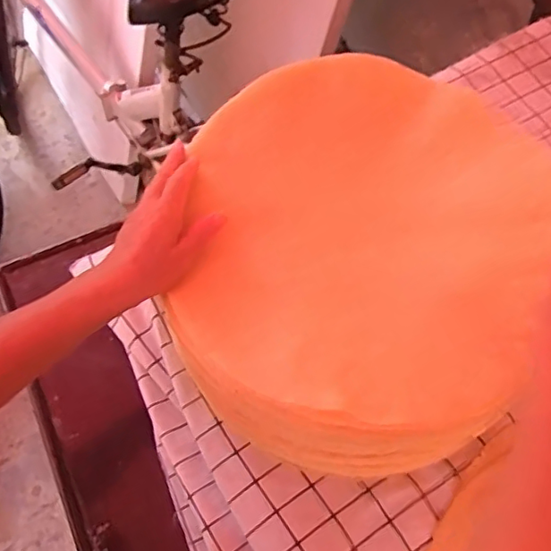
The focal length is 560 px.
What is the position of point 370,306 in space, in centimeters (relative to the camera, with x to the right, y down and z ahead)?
(8.2, 2.7, 48.0)

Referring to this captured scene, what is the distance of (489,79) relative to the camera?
2.516 feet

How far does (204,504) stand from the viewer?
0.545m

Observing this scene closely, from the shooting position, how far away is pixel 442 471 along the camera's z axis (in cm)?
53.8

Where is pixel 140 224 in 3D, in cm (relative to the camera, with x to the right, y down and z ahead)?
(-11.0, -4.1, 46.3)

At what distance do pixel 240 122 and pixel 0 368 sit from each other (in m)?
0.296

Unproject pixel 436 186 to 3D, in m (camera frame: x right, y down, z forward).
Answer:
(0.152, -0.083, 0.529)

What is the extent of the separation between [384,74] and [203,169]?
20.2cm

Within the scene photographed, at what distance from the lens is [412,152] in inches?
21.35

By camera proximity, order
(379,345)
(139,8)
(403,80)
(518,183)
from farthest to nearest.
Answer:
1. (139,8)
2. (403,80)
3. (518,183)
4. (379,345)

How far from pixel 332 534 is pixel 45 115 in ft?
5.377

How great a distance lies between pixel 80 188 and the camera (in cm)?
164.7

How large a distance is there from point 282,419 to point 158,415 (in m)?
0.213

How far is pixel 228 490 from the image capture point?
53.0 centimetres

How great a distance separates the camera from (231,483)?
0.532m

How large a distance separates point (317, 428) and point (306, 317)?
96 millimetres

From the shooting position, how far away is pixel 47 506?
4.087ft

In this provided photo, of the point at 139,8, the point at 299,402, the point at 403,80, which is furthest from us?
the point at 139,8

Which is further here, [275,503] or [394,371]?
[275,503]

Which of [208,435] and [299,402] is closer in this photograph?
[299,402]

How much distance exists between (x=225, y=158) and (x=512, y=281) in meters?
0.276

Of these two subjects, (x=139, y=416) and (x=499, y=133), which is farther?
(x=139, y=416)

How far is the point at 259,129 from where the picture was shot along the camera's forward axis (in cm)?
53.4
